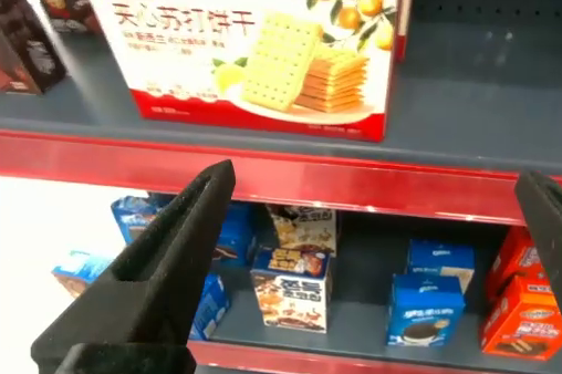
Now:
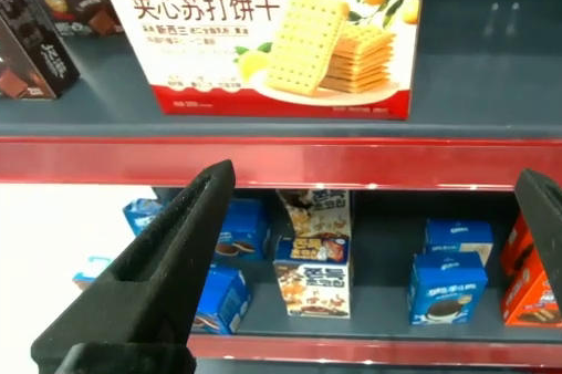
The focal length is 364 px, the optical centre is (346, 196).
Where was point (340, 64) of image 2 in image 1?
[314, 84]
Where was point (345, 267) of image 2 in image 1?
[322, 281]
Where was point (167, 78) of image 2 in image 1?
[146, 83]
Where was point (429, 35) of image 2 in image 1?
[415, 59]
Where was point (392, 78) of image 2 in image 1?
[366, 100]
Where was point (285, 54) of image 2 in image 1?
[261, 70]
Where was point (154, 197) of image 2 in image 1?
[143, 195]
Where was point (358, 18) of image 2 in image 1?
[333, 40]
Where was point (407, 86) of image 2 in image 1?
[381, 110]
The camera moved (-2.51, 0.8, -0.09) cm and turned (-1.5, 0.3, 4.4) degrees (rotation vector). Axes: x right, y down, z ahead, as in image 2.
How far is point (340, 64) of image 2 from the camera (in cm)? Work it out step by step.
Match in image 1: (314, 84)
Lens distortion: small
Without the rotation = (314, 84) rotated by (1.5, -0.3, -4.4) degrees = (303, 76)
Disparity in x = 303 - 340 = -37 px
Pixels from centre = 303 - 346 = -43 px
Depth = (focal length × move right - pixels from centre × move ahead) / disparity = (364 × (-2.51) - (-43) × (-0.09)) / (-37) = (-913.64 - 3.87) / (-37) = -917.51 / (-37) = 24.8 cm
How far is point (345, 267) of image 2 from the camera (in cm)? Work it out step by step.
Match in image 1: (322, 281)
Lens distortion: small
Without the rotation = (322, 281) rotated by (1.5, -0.3, -4.4) degrees = (326, 273)
Disparity in x = 326 - 345 = -19 px
Pixels from centre = 326 - 346 = -20 px
Depth = (focal length × move right - pixels from centre × move ahead) / disparity = (364 × (-2.51) - (-20) × (-0.09)) / (-19) = (-913.64 - 1.8) / (-19) = -915.44 / (-19) = 48.2 cm
